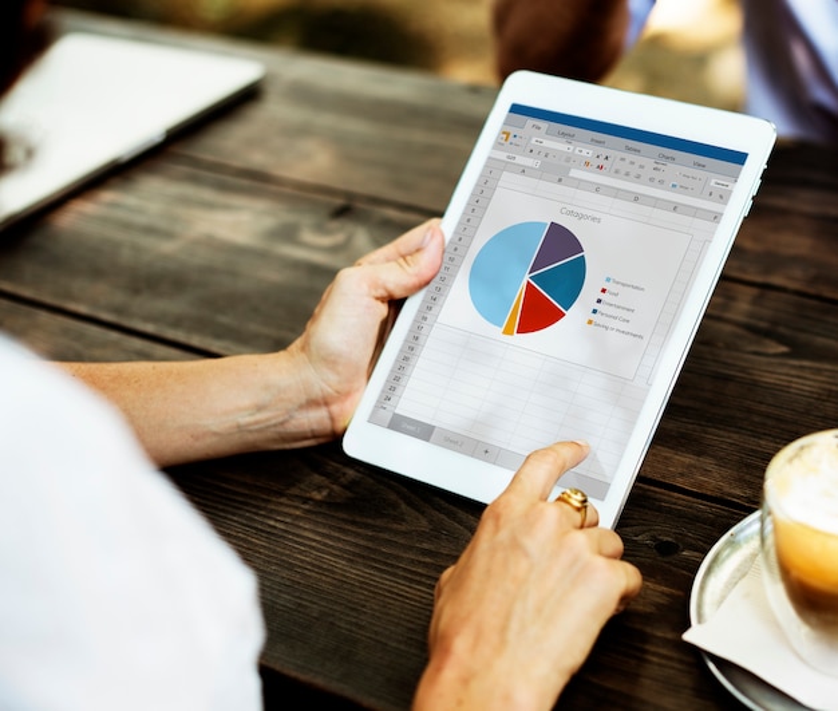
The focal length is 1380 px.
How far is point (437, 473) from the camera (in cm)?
60.4
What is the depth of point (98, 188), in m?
0.843
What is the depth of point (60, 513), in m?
0.427
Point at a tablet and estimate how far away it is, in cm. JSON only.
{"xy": [561, 289], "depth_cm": 61.7}
